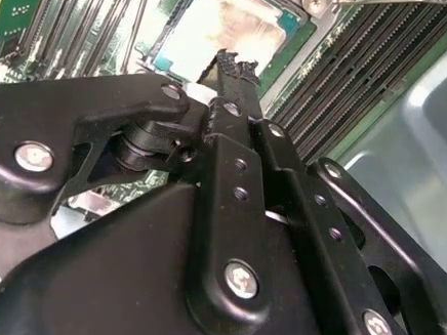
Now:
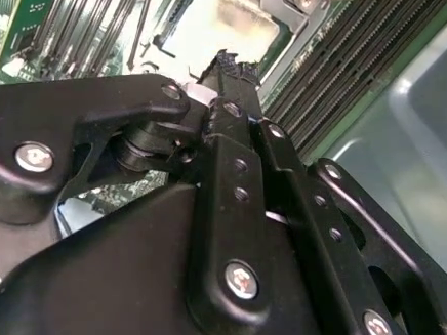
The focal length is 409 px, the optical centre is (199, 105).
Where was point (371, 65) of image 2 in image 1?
[384, 73]
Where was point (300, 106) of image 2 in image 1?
[307, 115]
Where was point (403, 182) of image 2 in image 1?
[418, 203]
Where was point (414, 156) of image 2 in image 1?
[431, 174]
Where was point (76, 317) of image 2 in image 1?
on the gripper
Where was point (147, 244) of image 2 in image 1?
on the gripper
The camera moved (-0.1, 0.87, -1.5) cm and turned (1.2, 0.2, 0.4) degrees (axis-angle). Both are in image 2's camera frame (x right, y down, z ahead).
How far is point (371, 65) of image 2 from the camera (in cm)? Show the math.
Same point in image 1: (384, 73)
Lens distortion: small
Corrected for the turn = (384, 73) rotated by (-1.2, -0.2, -0.4) degrees = (382, 80)
Shift in y = 80 - 65 = 15 px
Pixels from centre = 80 - 105 = -25 px
Depth = (focal length * move down - pixels from centre * move ahead) / shift = (409 * 0.87 - (-25) * (-1.5)) / 15 = (355.83 - 37.5) / 15 = 318.33 / 15 = 21.2 cm
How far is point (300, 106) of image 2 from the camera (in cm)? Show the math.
Same point in image 1: (307, 115)
Lens distortion: small
Corrected for the turn = (307, 115) rotated by (-1.2, -0.2, -0.4) degrees = (306, 123)
Shift in y = 123 - 106 = 17 px
Pixels from centre = 123 - 105 = 18 px
Depth = (focal length * move down - pixels from centre * move ahead) / shift = (409 * 0.87 - 18 * (-1.5)) / 17 = (355.83 - (-27)) / 17 = 382.83 / 17 = 22.5 cm
